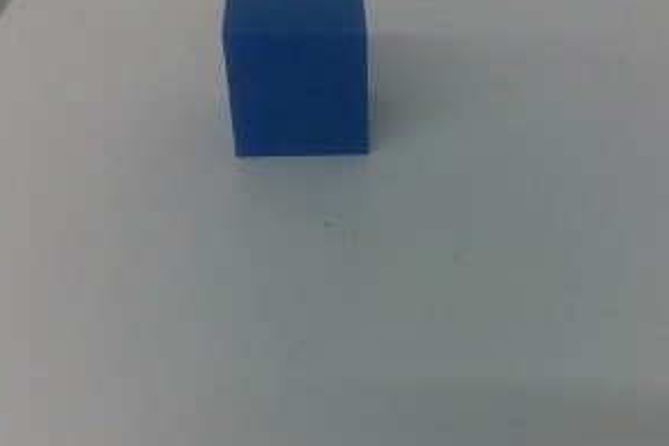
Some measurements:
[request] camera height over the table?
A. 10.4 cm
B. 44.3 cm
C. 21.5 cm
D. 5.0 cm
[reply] C. 21.5 cm
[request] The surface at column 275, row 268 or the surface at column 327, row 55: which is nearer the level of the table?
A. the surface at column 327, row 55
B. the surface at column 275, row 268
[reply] B. the surface at column 275, row 268
